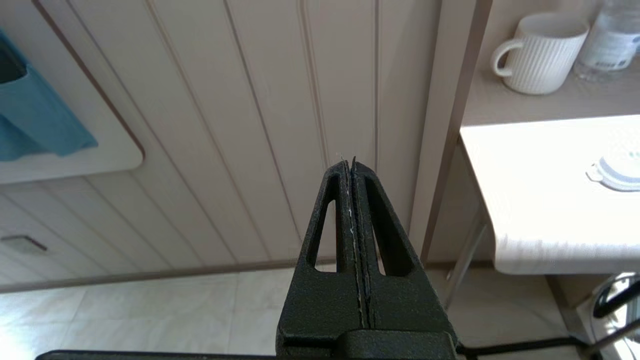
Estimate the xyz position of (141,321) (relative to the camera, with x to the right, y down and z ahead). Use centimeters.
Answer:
(-61.1, 47.4, 111.0)

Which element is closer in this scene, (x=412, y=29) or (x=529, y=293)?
(x=412, y=29)

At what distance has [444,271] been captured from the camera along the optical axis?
3.581 ft

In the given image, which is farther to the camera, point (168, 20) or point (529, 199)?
point (168, 20)

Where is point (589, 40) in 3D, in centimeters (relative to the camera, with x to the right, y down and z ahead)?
(41.3, -21.8, 49.9)

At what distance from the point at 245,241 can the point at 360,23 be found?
72.6 cm

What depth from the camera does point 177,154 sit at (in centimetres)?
75.8

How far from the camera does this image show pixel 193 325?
106.1 cm

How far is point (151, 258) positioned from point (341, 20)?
98.0cm

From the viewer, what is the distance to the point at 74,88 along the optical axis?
62.2cm

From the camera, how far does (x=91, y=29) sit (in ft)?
1.805

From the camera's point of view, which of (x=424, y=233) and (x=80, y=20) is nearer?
(x=80, y=20)

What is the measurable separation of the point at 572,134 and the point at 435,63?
23.5cm

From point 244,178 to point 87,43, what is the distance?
1.323ft

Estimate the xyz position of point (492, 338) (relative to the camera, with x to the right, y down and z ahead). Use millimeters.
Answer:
(507, 460, 954)

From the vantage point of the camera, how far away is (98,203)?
2.932 feet

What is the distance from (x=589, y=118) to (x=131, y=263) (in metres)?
1.287

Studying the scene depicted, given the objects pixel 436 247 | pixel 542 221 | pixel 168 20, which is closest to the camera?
pixel 542 221

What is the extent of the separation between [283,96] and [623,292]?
1037 millimetres

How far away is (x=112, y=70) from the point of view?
605 mm

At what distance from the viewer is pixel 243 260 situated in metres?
1.110

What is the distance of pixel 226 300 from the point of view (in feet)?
3.580

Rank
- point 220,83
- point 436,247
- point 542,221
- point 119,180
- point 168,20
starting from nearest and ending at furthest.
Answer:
point 542,221, point 168,20, point 220,83, point 119,180, point 436,247
